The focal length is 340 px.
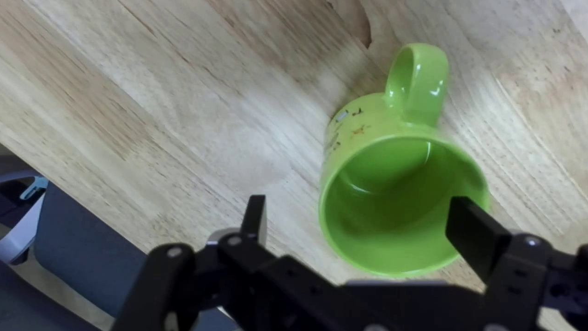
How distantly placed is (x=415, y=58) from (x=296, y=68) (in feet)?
0.315

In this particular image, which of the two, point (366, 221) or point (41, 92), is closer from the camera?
point (366, 221)

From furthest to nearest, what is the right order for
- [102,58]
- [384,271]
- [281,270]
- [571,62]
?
1. [102,58]
2. [571,62]
3. [384,271]
4. [281,270]

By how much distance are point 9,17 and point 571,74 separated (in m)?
0.394

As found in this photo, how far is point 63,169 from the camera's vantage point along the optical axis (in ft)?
0.977

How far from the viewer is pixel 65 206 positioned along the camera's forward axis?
0.616 meters

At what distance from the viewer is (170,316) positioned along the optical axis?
0.084 meters

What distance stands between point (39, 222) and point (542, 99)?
0.771 meters

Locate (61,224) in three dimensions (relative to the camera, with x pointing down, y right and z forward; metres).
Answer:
(0.110, -0.433, 0.633)

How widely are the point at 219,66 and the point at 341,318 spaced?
0.698ft

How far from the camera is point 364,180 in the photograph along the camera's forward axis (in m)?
0.264

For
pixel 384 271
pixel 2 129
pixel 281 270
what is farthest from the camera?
pixel 2 129

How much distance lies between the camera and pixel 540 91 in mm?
231

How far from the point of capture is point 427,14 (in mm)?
219

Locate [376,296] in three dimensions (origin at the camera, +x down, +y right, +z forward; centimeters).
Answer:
(3.5, 2.2, 9.1)

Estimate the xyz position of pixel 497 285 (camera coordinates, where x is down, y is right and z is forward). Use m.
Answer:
(0.031, 0.052, 0.086)

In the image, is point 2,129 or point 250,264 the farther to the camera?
point 2,129

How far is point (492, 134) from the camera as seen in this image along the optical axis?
247mm

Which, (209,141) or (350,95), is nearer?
(350,95)

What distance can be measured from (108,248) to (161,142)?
475 mm

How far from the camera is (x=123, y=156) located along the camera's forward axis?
0.939ft

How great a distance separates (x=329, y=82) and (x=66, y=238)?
63.9 cm

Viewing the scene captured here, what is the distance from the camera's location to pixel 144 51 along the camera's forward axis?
9.74 inches
